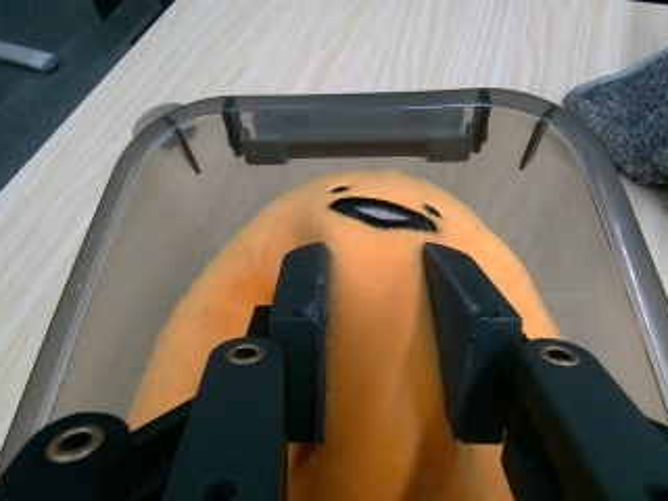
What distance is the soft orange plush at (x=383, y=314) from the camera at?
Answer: The depth is 3.7 in.
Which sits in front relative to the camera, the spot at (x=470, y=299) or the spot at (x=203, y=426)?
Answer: Closer: the spot at (x=203, y=426)
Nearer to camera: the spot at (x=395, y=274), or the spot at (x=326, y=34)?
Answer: The spot at (x=395, y=274), by the look of it.
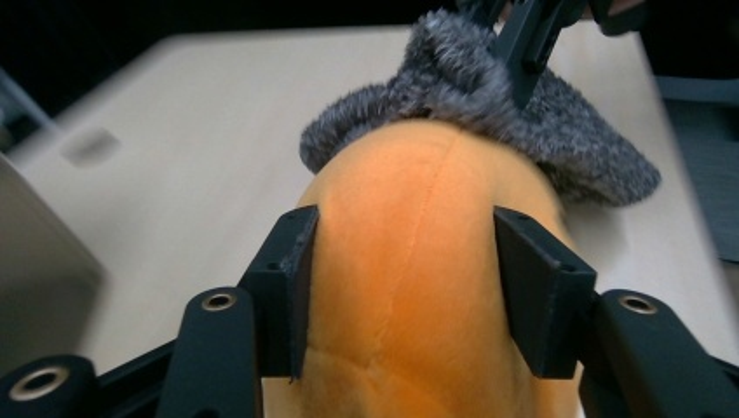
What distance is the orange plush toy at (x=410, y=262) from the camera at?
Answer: The depth is 3.2 in.
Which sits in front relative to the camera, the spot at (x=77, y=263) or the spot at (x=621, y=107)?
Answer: Closer: the spot at (x=77, y=263)
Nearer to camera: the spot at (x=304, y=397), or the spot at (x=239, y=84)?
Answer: The spot at (x=304, y=397), by the look of it.
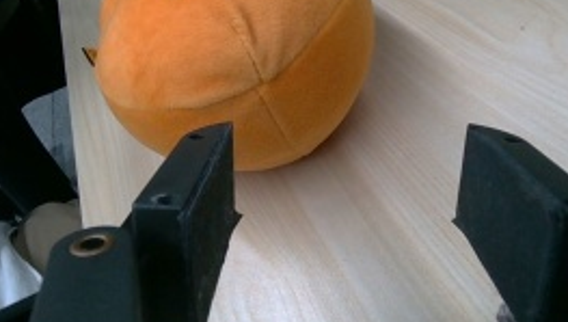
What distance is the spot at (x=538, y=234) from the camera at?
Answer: The depth is 2.9 in.
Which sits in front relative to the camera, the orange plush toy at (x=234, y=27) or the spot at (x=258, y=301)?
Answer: Closer: the orange plush toy at (x=234, y=27)
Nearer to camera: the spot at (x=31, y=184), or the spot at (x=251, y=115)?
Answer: The spot at (x=251, y=115), by the look of it.
